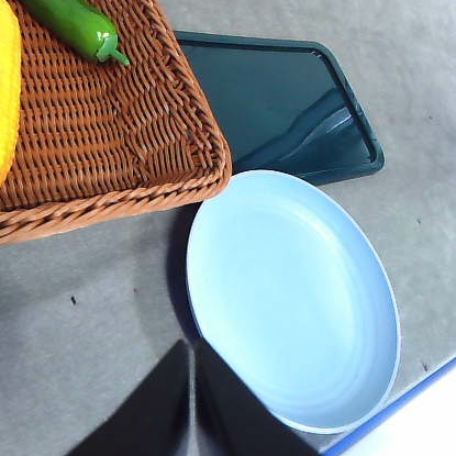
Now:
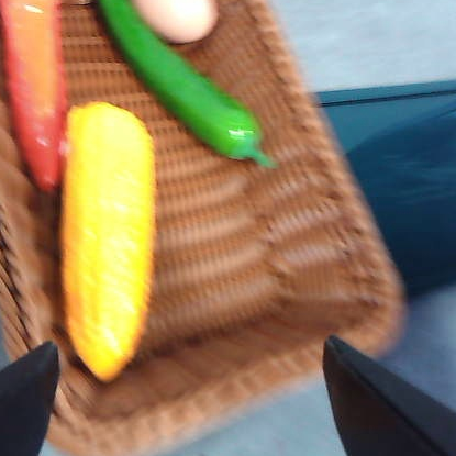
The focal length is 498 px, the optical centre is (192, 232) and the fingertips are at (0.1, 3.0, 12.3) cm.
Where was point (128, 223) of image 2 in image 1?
out of view
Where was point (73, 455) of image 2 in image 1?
out of view
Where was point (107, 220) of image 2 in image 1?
out of view
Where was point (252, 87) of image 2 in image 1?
[115, 3]
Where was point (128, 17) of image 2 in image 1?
out of view
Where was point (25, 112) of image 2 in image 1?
out of view
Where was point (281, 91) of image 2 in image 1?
[140, 5]
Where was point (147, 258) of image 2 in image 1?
[14, 107]
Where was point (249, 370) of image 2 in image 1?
[111, 198]
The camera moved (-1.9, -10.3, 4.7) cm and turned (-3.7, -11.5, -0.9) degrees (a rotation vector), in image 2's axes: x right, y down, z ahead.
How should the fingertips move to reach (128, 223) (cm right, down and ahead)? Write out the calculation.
Same point in image 1: out of view, so can't triangulate
Depth ~ 24.2 cm
Right of the camera = (x - centre x) * depth / focal length = (128 - 192) * 24.2 / 498 = -3.1 cm
Down from the camera = (y - centre y) * depth / focal length = (223 - 232) * 24.2 / 498 = -0.4 cm
From the fingertips = (right, down, depth) - fingertips = (-3.1, -0.4, 24.2) - (0.1, 3.0, 12.3) = (-3.2, -3.4, 11.9) cm
If I closed now, would that point be between the fingertips? no
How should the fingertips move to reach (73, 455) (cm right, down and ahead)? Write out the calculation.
Same point in image 1: out of view, so can't triangulate
Depth ~ 19.7 cm
Right of the camera = (x - centre x) * depth / focal length = (73 - 192) * 19.7 / 498 = -4.7 cm
Down from the camera = (y - centre y) * depth / focal length = (455 - 232) * 19.7 / 498 = 8.8 cm
From the fingertips = (right, down, depth) - fingertips = (-4.7, 8.8, 19.7) - (0.1, 3.0, 12.3) = (-4.8, 5.8, 7.4) cm
If I closed now, would that point be between the fingertips? no
